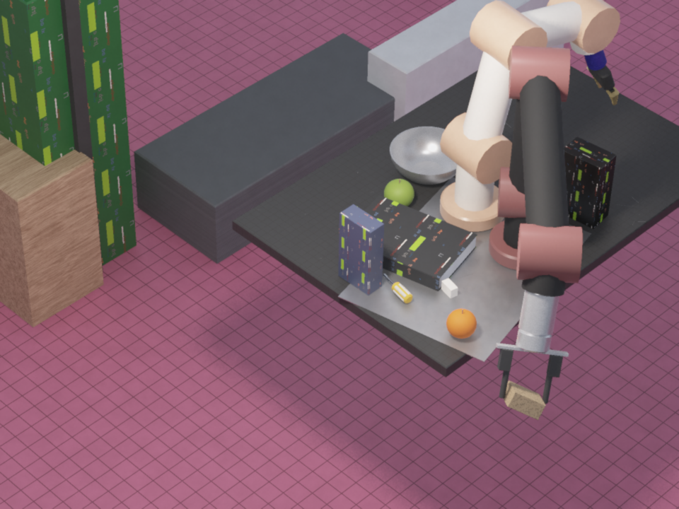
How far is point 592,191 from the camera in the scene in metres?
4.07

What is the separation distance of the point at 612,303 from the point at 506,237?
1.14m

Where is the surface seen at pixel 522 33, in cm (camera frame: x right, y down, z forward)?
(36.0, -43.5, 382.7)

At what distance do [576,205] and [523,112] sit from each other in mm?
497

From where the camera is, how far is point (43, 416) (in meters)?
4.75

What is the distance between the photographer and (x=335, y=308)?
5.06 metres

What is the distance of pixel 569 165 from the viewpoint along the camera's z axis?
406.7 centimetres

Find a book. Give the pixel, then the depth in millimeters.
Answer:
(420,243), 4026 millimeters

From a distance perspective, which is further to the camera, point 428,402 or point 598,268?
point 598,268

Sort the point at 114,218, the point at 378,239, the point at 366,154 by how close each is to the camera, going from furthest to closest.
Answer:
the point at 114,218
the point at 366,154
the point at 378,239

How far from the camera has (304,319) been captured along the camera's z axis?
16.484 feet

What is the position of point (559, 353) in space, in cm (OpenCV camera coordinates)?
(40.4, 18.1, 357.3)

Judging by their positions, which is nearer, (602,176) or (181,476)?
(602,176)

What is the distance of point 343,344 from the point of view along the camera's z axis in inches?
195.19

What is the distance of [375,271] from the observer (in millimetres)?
3928

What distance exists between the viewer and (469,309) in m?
3.93

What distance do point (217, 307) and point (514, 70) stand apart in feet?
5.20

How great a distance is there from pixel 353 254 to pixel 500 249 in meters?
0.32
